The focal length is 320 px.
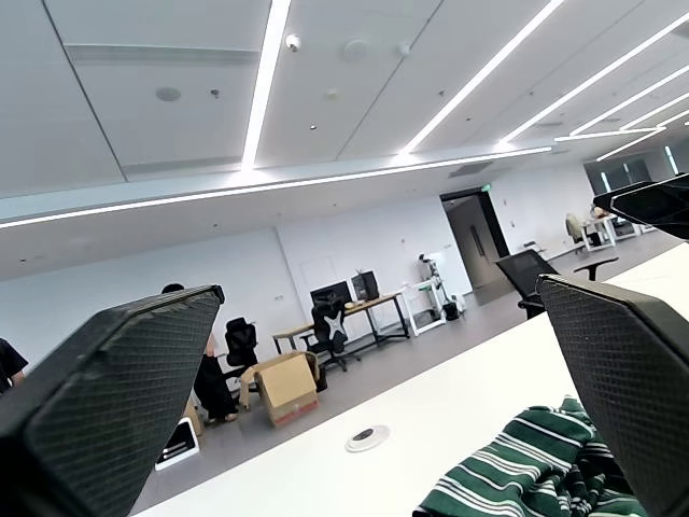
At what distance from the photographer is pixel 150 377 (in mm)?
65

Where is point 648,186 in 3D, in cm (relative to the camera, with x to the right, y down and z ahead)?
(22.4, -6.9, 25.0)

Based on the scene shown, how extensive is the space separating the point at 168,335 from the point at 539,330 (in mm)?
786

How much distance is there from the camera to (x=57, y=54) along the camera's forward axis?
1792 millimetres

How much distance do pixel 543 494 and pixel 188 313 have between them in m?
0.264

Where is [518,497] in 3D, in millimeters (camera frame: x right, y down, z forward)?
(108, 150, 221)

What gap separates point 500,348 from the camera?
0.672m

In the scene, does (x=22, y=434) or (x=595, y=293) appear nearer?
(x=22, y=434)

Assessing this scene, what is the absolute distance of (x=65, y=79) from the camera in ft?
6.391

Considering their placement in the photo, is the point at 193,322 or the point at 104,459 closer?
the point at 104,459

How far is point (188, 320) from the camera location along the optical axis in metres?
0.078

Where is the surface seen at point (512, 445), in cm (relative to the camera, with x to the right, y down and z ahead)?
(12.8, 14.0, 27.0)

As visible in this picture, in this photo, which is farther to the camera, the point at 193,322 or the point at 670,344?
the point at 193,322

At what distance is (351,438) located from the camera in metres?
0.479

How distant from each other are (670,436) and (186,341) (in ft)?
0.320

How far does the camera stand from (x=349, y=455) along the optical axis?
0.433 metres

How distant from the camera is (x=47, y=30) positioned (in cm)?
164.1

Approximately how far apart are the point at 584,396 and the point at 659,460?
2.2cm

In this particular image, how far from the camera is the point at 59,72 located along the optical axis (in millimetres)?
1895

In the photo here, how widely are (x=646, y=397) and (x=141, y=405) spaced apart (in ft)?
0.312
